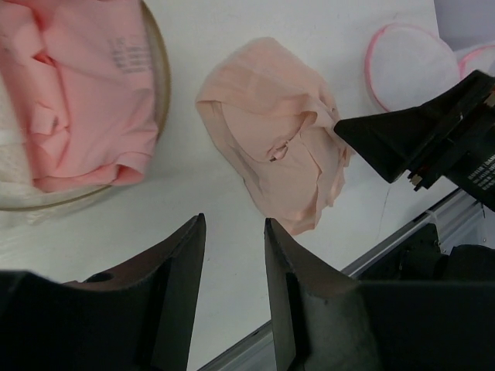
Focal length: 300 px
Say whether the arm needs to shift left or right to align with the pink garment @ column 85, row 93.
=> I'd say left.
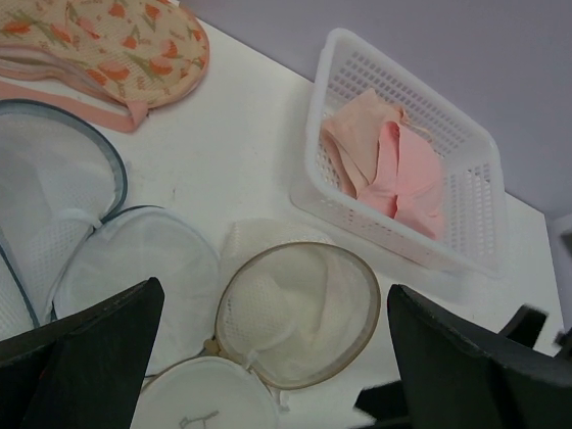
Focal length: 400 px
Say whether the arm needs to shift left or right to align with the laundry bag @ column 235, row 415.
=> I'd say left.
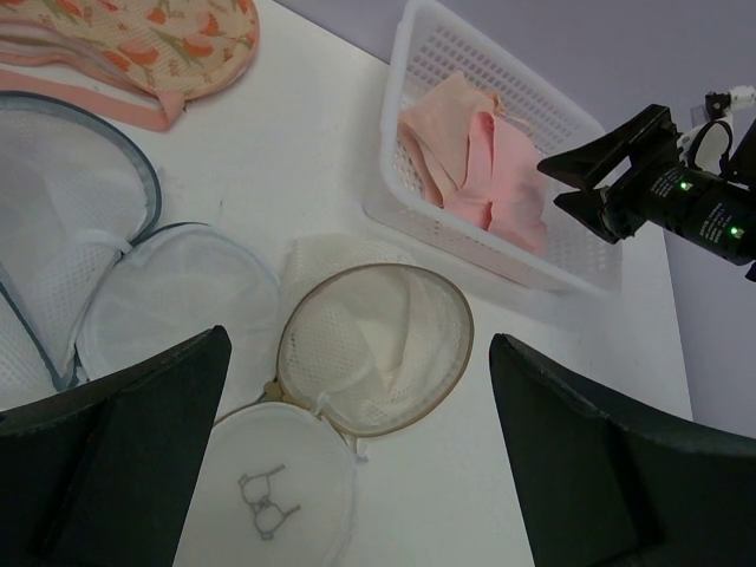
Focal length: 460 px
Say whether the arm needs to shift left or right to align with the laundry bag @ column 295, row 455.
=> I'd say left.
